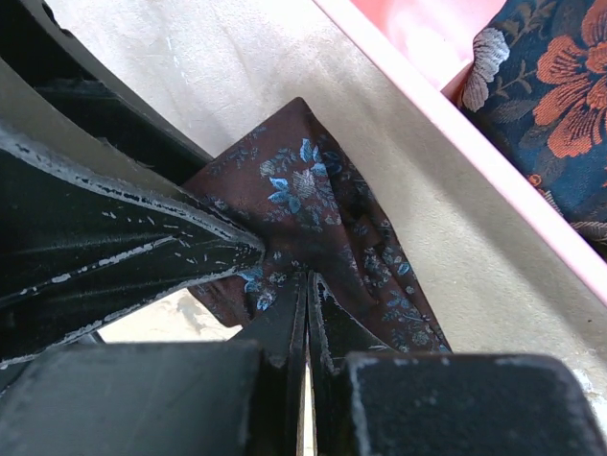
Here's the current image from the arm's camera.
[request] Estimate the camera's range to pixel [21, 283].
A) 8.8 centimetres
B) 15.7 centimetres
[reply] A)
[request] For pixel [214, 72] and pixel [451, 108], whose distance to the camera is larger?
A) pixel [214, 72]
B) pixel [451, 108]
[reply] A)
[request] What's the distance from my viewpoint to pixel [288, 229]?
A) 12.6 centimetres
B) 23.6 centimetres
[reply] A)
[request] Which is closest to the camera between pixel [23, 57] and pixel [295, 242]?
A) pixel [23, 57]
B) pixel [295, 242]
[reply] A)
